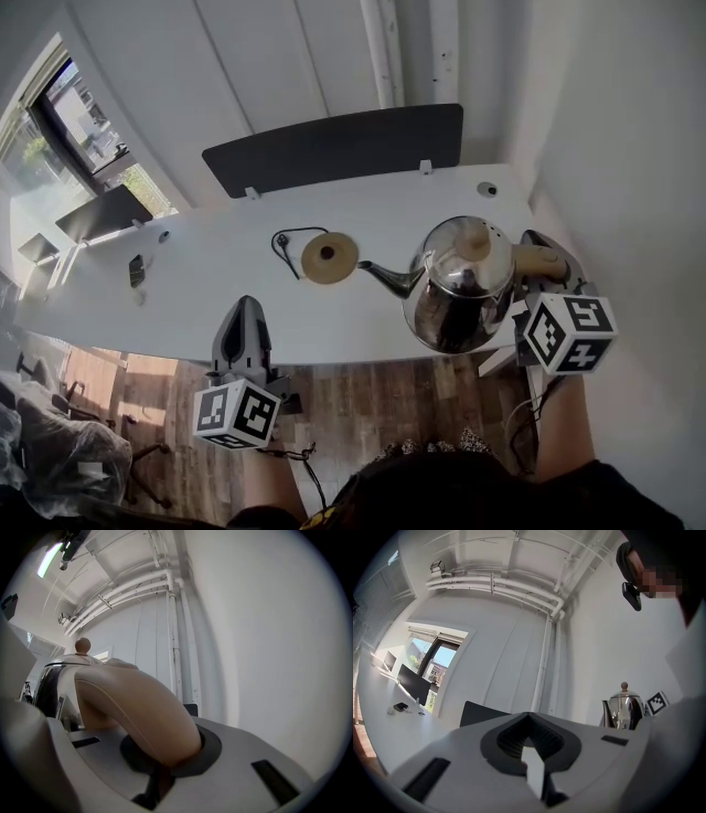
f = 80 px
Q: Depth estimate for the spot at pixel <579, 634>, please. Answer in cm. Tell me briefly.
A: I'd say 116.1 centimetres.
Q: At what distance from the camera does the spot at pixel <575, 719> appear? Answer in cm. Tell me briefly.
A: 79.1 centimetres from the camera.
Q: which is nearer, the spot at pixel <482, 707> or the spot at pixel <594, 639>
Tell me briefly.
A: The spot at pixel <482, 707> is the nearer one.
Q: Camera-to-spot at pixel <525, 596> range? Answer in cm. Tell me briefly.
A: Looks like 116.8 centimetres.
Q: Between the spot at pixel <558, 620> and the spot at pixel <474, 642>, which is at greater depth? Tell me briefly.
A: My answer is the spot at pixel <558, 620>.
